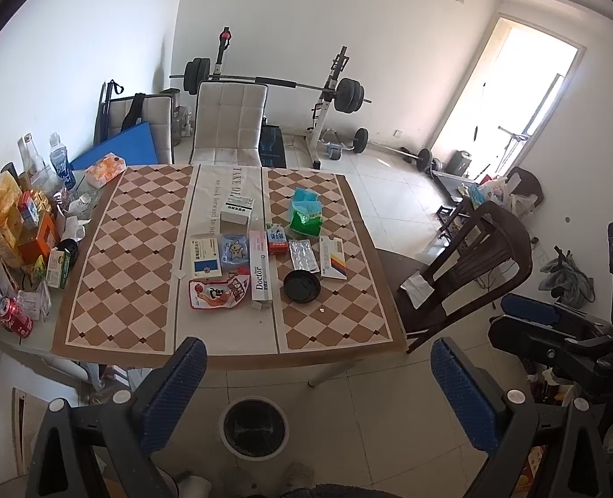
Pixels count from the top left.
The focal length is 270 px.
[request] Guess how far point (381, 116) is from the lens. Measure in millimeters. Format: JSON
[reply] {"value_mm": 2551}
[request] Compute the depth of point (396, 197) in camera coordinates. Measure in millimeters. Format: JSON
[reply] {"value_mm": 2381}
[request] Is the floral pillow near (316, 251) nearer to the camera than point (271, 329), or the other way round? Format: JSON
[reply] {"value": null}
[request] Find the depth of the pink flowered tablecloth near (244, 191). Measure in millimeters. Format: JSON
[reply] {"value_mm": null}
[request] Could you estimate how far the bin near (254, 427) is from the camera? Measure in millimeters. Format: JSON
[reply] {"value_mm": 932}
